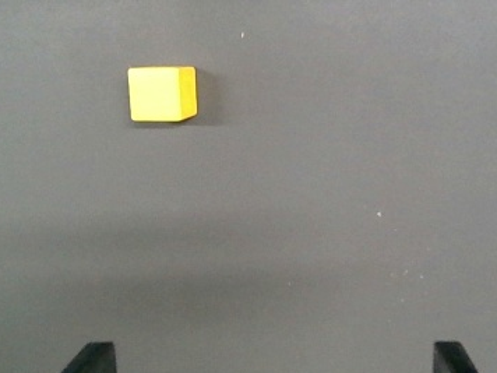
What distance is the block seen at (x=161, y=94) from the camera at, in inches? approximately 20.0 inches
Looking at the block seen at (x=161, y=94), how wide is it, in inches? approximately 2.6 inches
